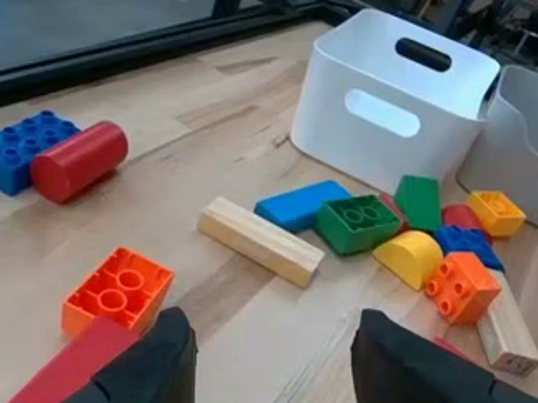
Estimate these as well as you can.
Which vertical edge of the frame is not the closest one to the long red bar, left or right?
right

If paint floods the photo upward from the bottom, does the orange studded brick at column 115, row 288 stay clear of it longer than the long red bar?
yes

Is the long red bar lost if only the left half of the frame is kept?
no

